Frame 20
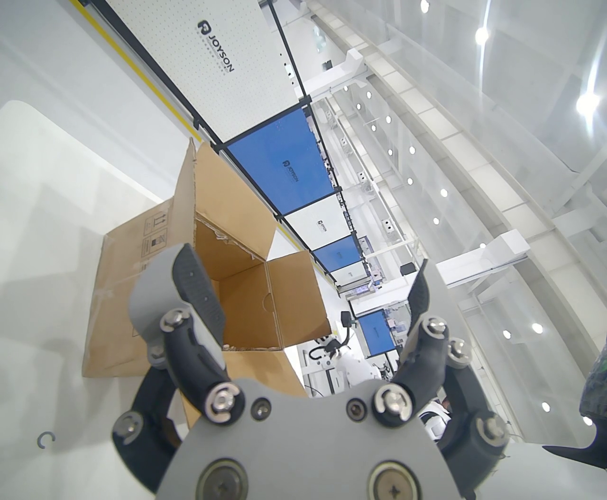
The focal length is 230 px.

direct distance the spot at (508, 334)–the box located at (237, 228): 7.3 metres.
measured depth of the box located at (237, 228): 0.5 metres.
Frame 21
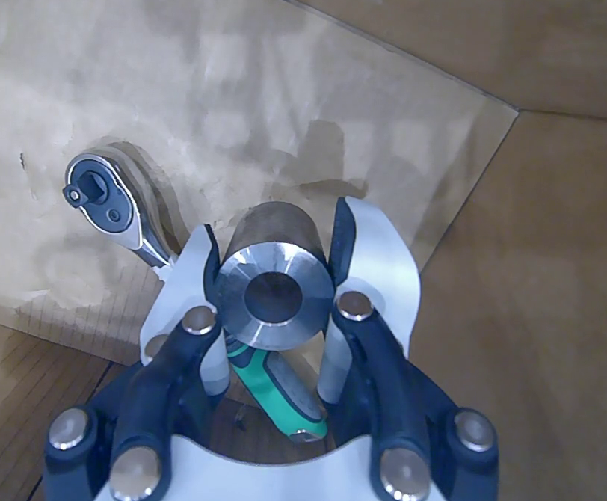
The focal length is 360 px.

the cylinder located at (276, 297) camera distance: 0.1 metres.
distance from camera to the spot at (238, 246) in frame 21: 0.1 metres.
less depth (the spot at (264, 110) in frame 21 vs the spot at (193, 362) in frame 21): The spot at (193, 362) in frame 21.
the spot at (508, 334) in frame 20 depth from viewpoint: 5.3 metres.
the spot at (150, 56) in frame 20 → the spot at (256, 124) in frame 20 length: 1.0 metres.
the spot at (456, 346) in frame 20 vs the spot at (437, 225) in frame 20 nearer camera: The spot at (456, 346) in frame 20.
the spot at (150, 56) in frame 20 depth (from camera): 1.7 metres.
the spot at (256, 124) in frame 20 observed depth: 2.4 metres.
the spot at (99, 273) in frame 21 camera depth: 0.2 metres.
